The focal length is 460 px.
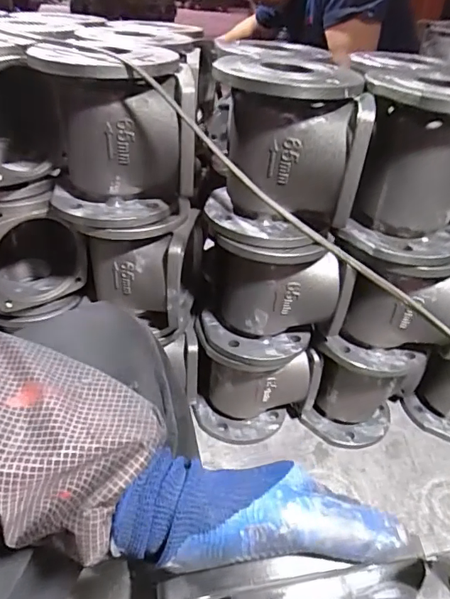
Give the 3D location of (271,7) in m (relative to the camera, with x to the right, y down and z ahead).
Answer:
(0.123, -0.771, 1.221)

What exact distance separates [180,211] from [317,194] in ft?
0.67

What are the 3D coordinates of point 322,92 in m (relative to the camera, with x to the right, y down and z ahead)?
(0.104, -0.221, 0.494)

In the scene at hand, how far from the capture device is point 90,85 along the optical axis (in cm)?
52.8

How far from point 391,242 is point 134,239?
340 mm

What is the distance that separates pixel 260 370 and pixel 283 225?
23.3 centimetres

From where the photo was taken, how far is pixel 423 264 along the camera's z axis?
1.896 feet

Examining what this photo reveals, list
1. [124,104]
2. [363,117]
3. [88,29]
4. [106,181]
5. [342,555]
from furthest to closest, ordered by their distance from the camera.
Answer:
[88,29]
[106,181]
[124,104]
[363,117]
[342,555]

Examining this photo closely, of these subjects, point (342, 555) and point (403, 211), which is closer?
point (342, 555)

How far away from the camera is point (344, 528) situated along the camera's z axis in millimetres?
238

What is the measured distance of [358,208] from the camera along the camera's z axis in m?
0.64

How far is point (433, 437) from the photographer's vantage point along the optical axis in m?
0.85

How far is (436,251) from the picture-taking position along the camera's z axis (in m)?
0.58

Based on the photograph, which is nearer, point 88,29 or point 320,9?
point 88,29

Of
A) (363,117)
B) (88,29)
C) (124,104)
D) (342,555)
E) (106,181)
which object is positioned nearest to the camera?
(342,555)

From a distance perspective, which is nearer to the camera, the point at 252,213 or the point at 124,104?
the point at 124,104

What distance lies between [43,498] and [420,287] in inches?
21.27

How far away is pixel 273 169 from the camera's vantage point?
0.56 m

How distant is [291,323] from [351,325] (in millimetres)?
92

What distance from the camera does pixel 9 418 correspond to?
246 mm

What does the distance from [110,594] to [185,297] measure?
42.5 cm

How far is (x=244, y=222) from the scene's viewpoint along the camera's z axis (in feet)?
2.00

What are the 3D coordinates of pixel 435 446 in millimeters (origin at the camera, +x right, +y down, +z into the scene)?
(382, 267, 841)
